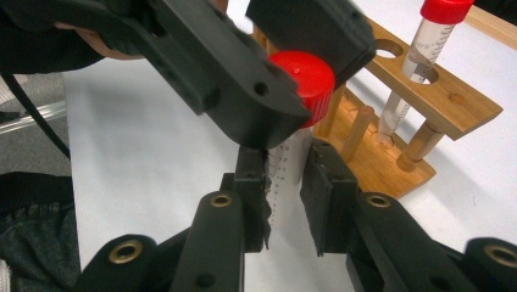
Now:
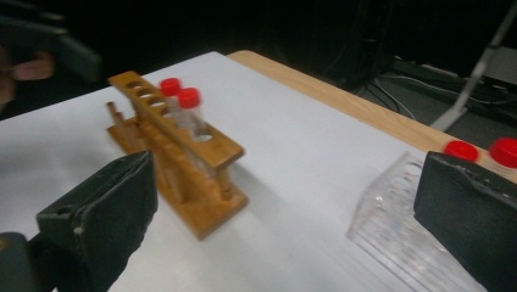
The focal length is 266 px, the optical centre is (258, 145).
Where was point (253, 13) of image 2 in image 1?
out of view
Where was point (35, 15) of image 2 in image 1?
moved
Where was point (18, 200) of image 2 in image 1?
[140, 109]
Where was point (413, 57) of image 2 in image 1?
out of view
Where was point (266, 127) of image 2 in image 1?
hidden
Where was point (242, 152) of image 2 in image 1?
[496, 114]
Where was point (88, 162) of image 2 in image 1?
hidden
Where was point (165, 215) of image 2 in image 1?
hidden
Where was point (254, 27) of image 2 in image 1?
out of view
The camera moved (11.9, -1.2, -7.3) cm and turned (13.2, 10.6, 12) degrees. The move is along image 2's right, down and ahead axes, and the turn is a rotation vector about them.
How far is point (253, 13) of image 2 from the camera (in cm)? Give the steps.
Same point in image 1: out of view, so can't triangulate
Estimated depth ≈ 147.1 cm
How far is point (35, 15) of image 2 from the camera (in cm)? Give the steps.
Same point in image 1: it moved, so can't triangulate
Estimated depth ≈ 23.0 cm
